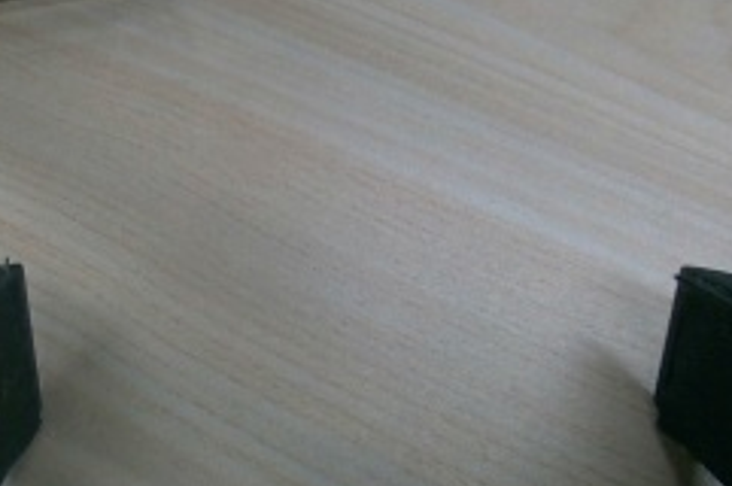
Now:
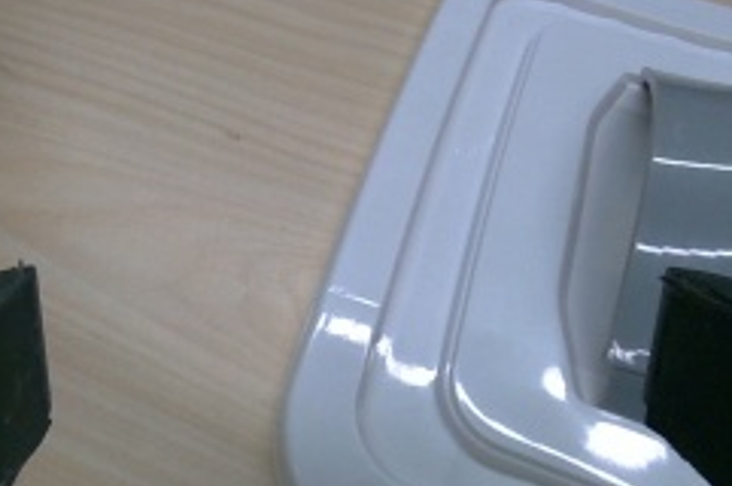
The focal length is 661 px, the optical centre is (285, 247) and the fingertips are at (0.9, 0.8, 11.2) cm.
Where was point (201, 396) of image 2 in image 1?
[706, 166]
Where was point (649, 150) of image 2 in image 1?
out of view
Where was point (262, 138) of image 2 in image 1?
out of view
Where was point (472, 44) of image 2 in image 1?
out of view
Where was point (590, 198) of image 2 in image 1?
out of view
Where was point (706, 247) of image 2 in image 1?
out of view
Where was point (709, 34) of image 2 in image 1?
out of view
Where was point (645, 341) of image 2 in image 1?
out of view
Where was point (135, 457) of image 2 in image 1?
[631, 237]
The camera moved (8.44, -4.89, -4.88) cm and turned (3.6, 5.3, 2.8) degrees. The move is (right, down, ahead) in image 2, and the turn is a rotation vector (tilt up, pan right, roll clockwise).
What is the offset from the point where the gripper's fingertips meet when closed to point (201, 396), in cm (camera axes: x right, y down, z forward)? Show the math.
Match in image 1: (706, 166)
Lens distortion: small
With the camera's turn undone = (706, 166) rotated by (-3.6, -5.3, -2.8) degrees = (619, 193)
Parallax in x = 619 − 201 = 418 px
Pixels from centre = 619 − 285 = 334 px
Depth = (focal length × move right − pixels from centre × move ahead) ÷ parallax = (661 × 8.44 − 334 × (-4.88)) ÷ 418 = (5578.84 − (-1629.92)) ÷ 418 = 7208.76 ÷ 418 = 17.2 cm
Right of the camera = (x − centre x) × depth ÷ focal length = (201 − 285) × 17.2 ÷ 661 = -2.2 cm
Down from the camera = (y − centre y) × depth ÷ focal length = (396 − 247) × 17.2 ÷ 661 = 3.9 cm
Offset = (right, down, depth) − fingertips = (-2.2, 3.9, 17.2) − (0.9, 0.8, 11.2) = (-3.1, 3.1, 6.0) cm
Between the fingers? no
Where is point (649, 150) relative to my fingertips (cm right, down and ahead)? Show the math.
Match in image 1: out of view, so can't triangulate
Estimated depth ≈ 16.3 cm
Right of the camera = (x − centre x) × depth ÷ focal length = (649 − 285) × 16.3 ÷ 661 = 9.0 cm
Down from the camera = (y − centre y) × depth ÷ focal length = (150 − 247) × 16.3 ÷ 661 = -2.4 cm
Offset = (right, down, depth) − fingertips = (9.0, -2.4, 16.3) − (0.9, 0.8, 11.2) = (8.1, -3.2, 5.1) cm
Between the fingers? no
